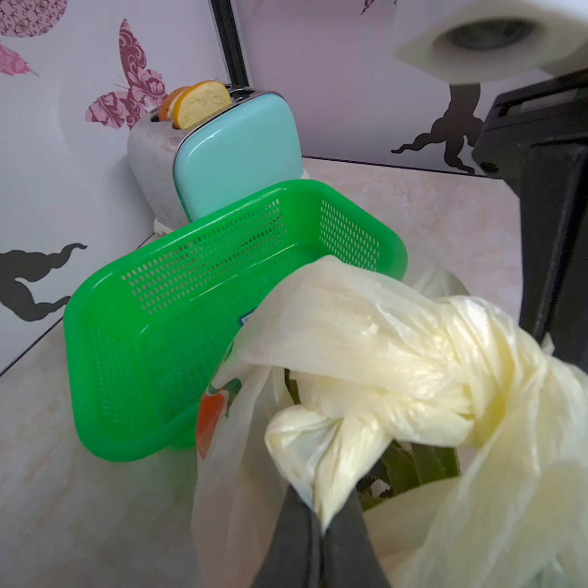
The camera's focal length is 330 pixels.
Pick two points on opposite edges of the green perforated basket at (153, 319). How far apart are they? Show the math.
Real size ~ 38.5 cm
Edges: (74, 415), (345, 197)
Size in the image = sqrt((345 - 74)**2 + (415 - 197)**2) = 348 px
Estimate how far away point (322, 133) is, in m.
0.812
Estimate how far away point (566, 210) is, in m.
0.105
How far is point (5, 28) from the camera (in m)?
0.429
